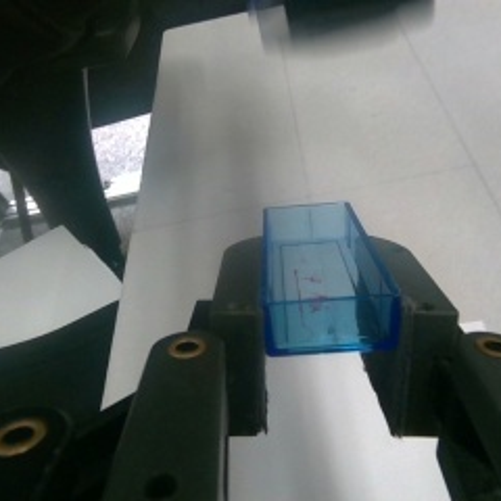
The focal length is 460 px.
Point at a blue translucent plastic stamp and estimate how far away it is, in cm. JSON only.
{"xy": [330, 293], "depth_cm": 8.5}
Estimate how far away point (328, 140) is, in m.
0.28
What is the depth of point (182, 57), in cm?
38.3
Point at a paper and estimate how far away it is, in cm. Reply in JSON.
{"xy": [46, 284], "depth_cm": 28.4}
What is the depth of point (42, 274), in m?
0.29
